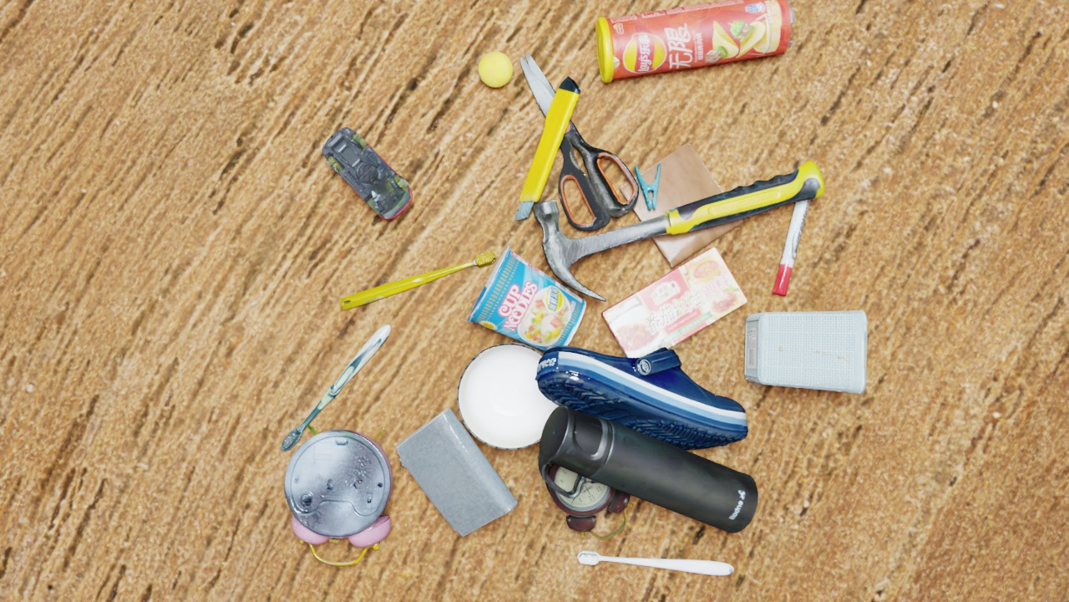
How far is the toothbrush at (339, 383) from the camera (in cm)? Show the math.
Opposite edges: (389, 325), (282, 450)
True size across the view ≈ 19.1 cm
Apparent size = sqrt((389 - 282)^2 + (450 - 325)^2) = 165 px
Focal length ≈ 770 px
Distance from the camera = focal length * true size / apparent size = 770 * 19.1 / 165 = 89.1 cm
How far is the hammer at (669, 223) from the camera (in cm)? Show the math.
Opposite edges: (542, 238), (822, 195)
True size across the view ≈ 31.8 cm
Apparent size = sqrt((822 - 542)^2 + (238 - 195)^2) = 283 px
Distance from the camera = focal length * true size / apparent size = 770 * 31.8 / 283 = 86.5 cm
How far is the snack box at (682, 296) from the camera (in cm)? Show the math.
Opposite edges: (617, 343), (732, 275)
True size across the view ≈ 15.5 cm
Apparent size = sqrt((732 - 617)^2 + (343 - 275)^2) = 134 px
Distance from the camera = focal length * true size / apparent size = 770 * 15.5 / 134 = 89.1 cm
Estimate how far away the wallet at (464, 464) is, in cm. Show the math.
Opposite edges: (420, 427), (490, 522)
True size across the view ≈ 13.3 cm
Apparent size = sqrt((490 - 420)^2 + (522 - 427)^2) = 118 px
Distance from the camera = focal length * true size / apparent size = 770 * 13.3 / 118 = 86.8 cm
